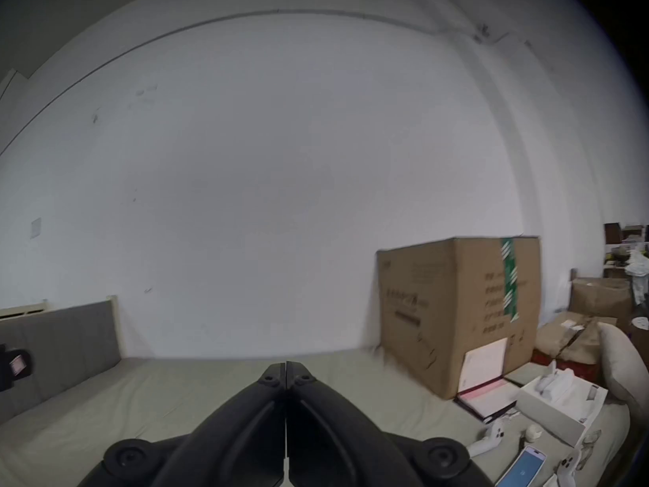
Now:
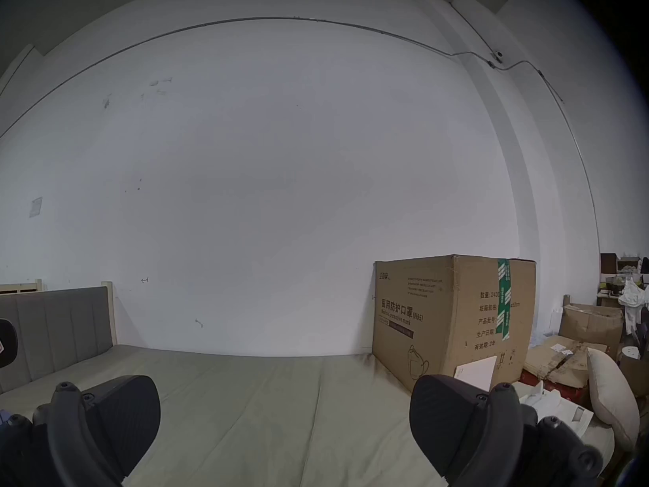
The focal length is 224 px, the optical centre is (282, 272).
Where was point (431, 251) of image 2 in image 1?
[432, 236]
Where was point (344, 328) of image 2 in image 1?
[351, 322]
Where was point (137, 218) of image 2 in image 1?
[135, 230]
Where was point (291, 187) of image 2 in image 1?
[285, 184]
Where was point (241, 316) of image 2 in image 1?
[247, 318]
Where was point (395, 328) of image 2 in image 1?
[401, 317]
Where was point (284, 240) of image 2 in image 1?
[282, 238]
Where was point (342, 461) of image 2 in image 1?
hidden
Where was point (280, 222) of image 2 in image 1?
[277, 220]
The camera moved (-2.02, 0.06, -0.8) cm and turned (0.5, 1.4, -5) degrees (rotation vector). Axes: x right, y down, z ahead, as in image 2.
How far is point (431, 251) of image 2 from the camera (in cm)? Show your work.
Match in image 1: (432, 236)
Lens distortion: too large to triangulate
Depth by eye ~ 110.5 cm
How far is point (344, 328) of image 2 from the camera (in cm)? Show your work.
Match in image 1: (351, 322)
Lens distortion: small
Without the rotation = (351, 322) rotated by (-0.5, -1.4, 5) degrees = (341, 329)
Shift in x = 341 - 344 = -3 px, too small to triangulate
Depth by eye ~ 112.7 cm
